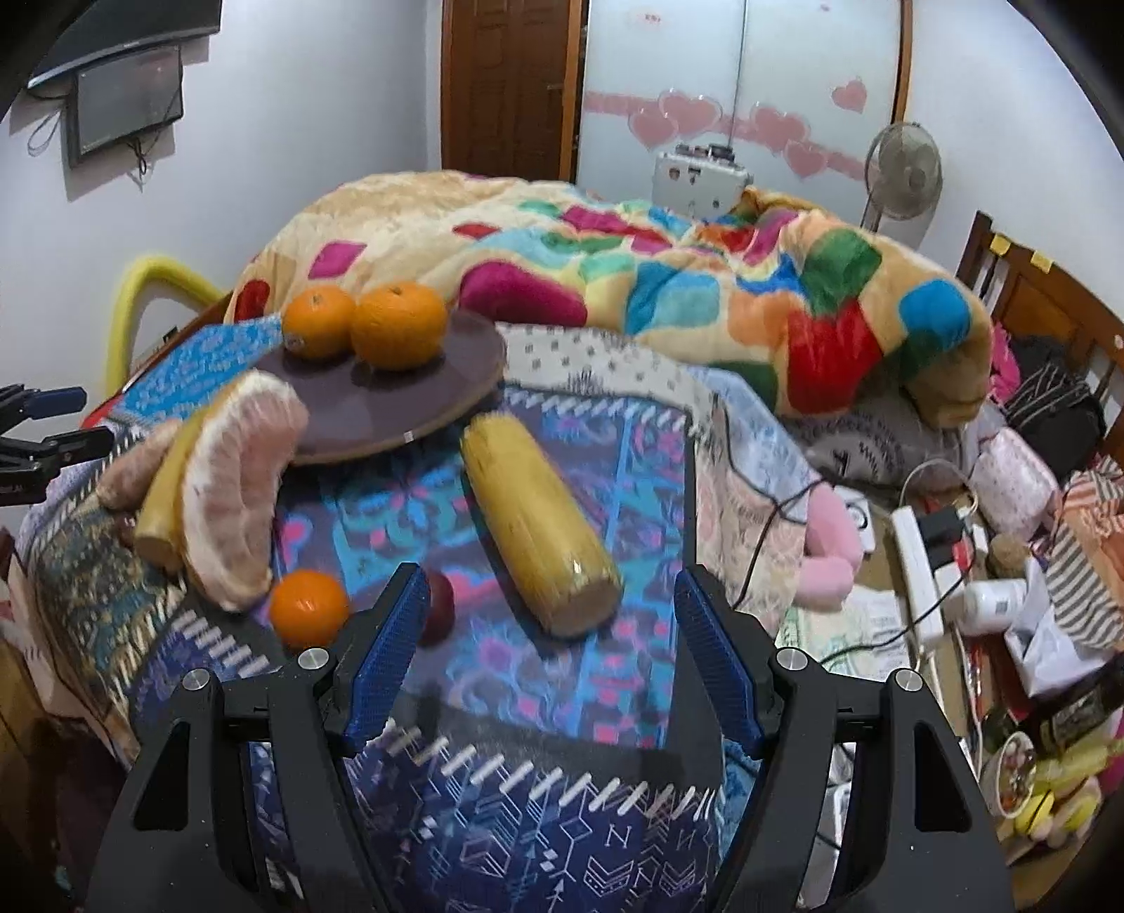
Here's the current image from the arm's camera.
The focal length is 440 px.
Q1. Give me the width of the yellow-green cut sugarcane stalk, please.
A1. Roughly 3.5 cm

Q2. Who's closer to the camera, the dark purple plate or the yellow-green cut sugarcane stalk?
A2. The yellow-green cut sugarcane stalk

